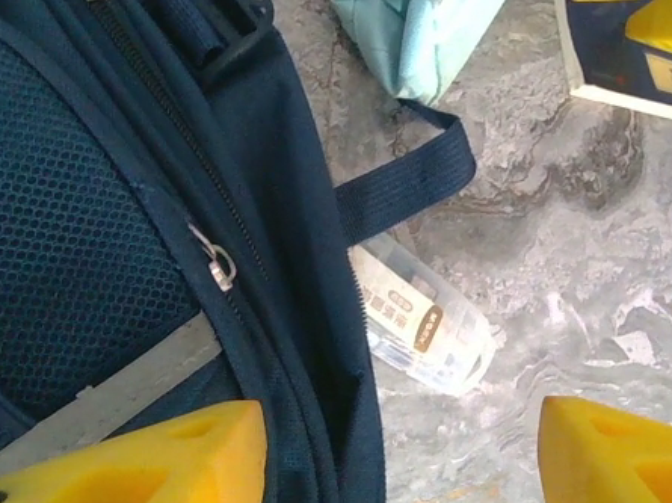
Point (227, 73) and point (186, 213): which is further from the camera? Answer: point (227, 73)
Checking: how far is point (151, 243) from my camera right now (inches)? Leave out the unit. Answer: 5.2
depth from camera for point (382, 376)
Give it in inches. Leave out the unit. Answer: 10.2
